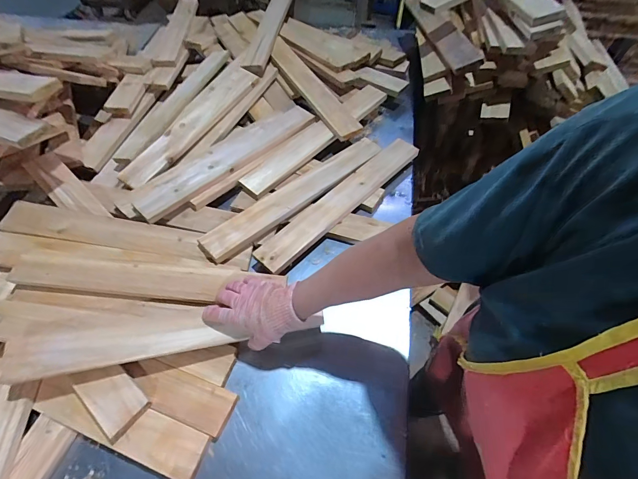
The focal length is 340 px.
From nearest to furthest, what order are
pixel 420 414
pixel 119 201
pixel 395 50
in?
pixel 119 201, pixel 420 414, pixel 395 50

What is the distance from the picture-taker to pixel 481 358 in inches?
11.82

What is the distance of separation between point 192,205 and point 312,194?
28.2cm

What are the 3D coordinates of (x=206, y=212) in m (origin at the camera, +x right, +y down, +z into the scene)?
(-0.265, -0.064, 0.788)

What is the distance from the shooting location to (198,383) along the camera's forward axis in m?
0.581

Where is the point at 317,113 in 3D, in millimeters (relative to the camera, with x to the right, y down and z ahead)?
(-4, -373, 996)

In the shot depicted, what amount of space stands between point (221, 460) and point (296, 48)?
1194mm

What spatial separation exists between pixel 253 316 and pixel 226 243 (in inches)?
9.41

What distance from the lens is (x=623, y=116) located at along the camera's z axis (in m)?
0.206

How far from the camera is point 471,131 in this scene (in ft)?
3.271

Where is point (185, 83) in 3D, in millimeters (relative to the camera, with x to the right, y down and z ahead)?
(-457, -537, 1149)

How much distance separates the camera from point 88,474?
52.2 cm

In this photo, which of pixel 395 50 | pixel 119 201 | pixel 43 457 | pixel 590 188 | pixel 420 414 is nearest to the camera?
pixel 590 188

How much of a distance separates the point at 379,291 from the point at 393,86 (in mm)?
840

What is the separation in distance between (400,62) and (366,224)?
723mm

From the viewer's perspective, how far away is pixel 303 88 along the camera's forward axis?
41.33 inches

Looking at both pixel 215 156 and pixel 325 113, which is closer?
pixel 215 156

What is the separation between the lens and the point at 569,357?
220 millimetres

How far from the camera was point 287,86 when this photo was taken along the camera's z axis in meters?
1.075

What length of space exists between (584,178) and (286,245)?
0.555 metres

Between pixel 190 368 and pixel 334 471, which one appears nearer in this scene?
pixel 334 471

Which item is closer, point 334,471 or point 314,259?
point 334,471

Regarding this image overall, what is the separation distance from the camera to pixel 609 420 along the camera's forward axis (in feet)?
0.688
